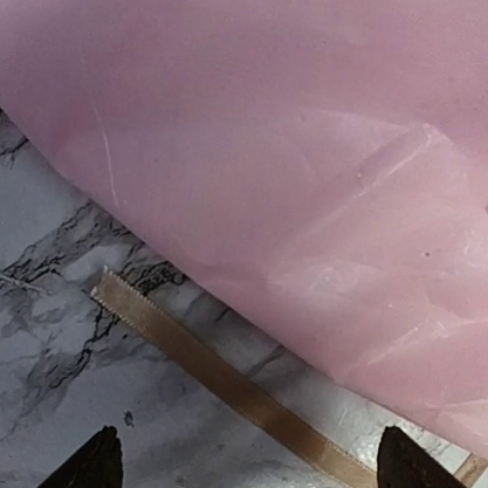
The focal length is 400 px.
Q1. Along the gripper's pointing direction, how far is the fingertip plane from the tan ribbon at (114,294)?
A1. I'd say 4.1 cm.

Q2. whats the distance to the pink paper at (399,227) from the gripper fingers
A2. My estimate: 6.9 cm.

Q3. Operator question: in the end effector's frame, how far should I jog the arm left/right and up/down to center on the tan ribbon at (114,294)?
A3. The gripper should go 4.3 cm left and 2.3 cm up.

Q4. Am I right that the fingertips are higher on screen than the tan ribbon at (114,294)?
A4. No.

